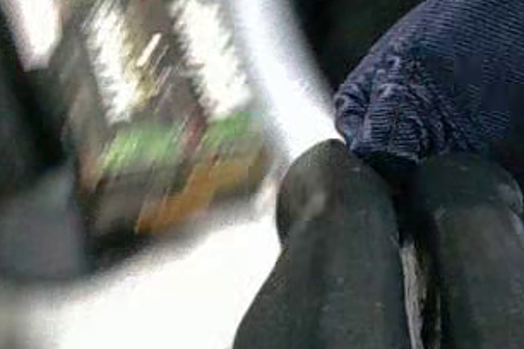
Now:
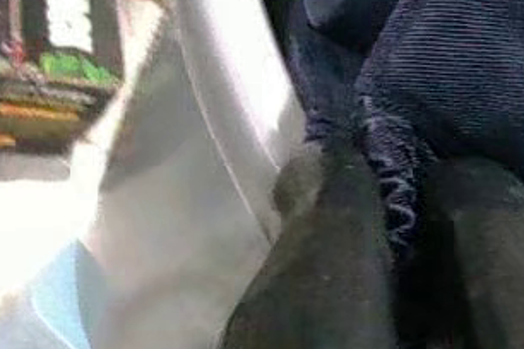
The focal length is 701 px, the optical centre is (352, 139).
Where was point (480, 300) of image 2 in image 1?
on the gripper
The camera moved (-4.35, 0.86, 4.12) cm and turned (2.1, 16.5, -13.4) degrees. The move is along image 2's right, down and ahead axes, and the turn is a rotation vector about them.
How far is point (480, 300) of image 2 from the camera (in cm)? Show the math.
Match in image 1: it moves with the camera, so can't triangulate
Depth by eye ≈ 6.3 cm
